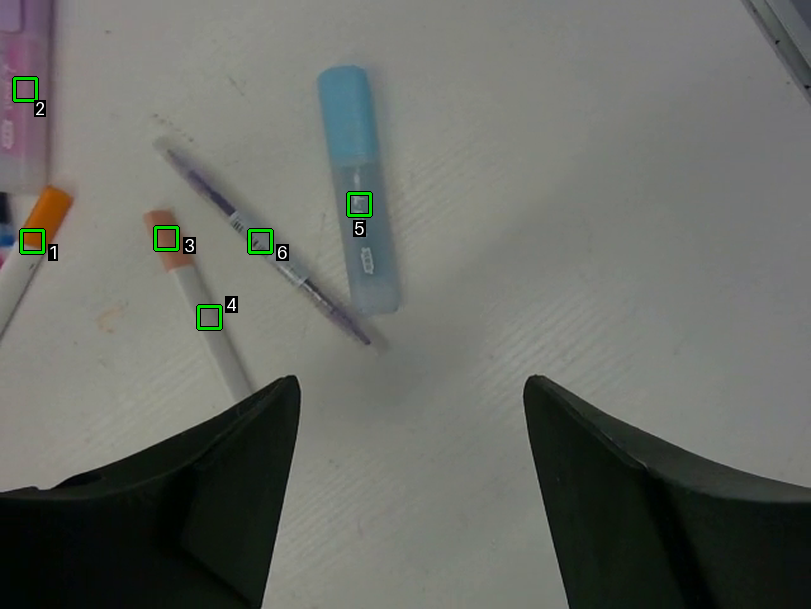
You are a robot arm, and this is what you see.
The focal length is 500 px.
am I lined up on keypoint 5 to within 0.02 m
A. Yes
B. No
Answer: B
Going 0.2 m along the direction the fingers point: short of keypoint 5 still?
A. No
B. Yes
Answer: A
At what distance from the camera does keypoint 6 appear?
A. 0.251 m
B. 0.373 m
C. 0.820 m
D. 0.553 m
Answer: A
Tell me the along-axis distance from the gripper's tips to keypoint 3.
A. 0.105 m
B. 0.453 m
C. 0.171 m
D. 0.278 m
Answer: A
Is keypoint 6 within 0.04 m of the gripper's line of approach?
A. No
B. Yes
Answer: A
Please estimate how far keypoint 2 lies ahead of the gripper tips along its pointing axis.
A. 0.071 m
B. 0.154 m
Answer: B
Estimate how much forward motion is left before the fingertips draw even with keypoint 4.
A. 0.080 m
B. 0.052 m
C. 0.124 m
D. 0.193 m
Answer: A
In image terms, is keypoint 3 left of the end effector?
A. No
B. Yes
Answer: B
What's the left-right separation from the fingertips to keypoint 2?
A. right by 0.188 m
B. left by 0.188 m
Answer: B
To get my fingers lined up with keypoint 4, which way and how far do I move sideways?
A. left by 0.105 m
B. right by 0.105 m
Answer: A
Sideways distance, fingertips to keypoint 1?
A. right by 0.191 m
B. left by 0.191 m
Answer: B
